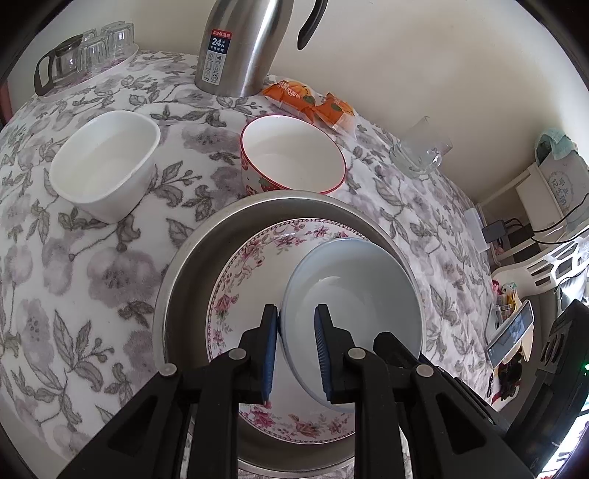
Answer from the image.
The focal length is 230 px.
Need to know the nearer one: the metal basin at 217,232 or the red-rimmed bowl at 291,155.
The metal basin
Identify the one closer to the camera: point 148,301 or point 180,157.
Point 148,301
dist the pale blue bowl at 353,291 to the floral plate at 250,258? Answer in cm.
Approx. 8.2 centimetres
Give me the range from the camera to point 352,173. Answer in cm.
Approx. 32.0 centimetres
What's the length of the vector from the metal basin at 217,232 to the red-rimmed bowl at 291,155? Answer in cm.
Approx. 16.9 centimetres
